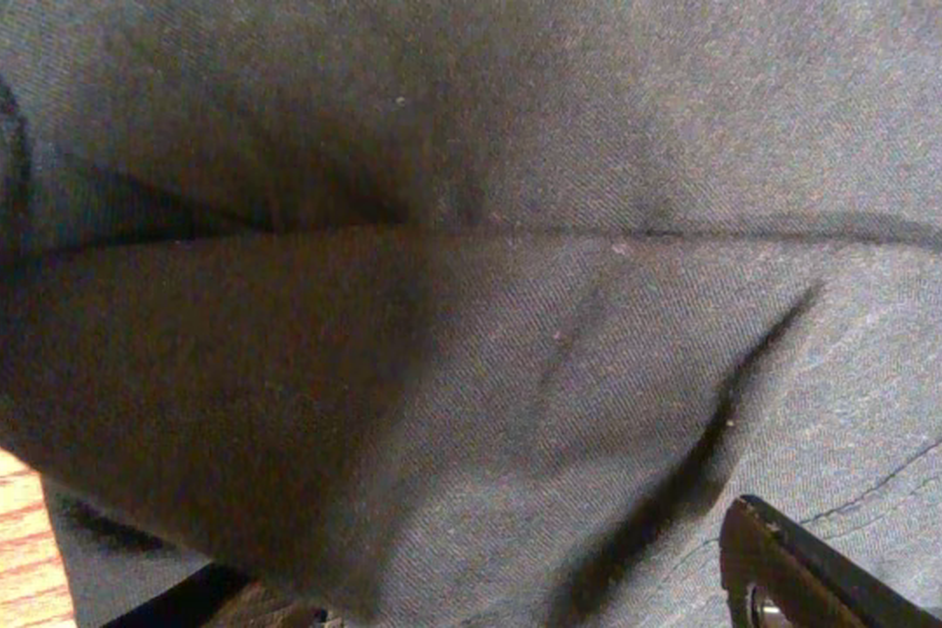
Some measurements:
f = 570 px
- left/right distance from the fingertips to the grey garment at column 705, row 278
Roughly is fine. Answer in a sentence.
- The sideways correction needed to align the end effector with the grey garment at column 705, row 278 is 1in right.
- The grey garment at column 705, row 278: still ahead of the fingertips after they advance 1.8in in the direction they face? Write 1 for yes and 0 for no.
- 0
